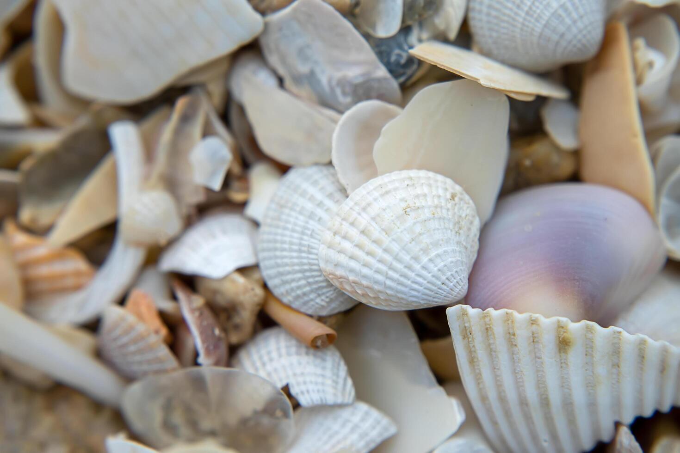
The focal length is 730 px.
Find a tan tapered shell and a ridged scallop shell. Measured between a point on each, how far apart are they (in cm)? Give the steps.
Tan tapered shell: pixel (487, 72), depth ≈ 10.3 cm
Ridged scallop shell: pixel (402, 241), depth ≈ 9.2 cm
Gap in the image plane ≈ 2.7 cm
Depth gap = 10.3 - 9.2 = 1.1 cm
Total distance = sqrt(gap in the image plane^2 + depth gap^2) = sqrt(2.7^2 + 1.1^2) = 2.9 cm
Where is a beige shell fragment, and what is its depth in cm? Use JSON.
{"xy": [614, 119], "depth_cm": 10.9}
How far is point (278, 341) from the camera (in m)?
0.11
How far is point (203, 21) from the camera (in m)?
0.11
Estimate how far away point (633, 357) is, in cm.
9.3
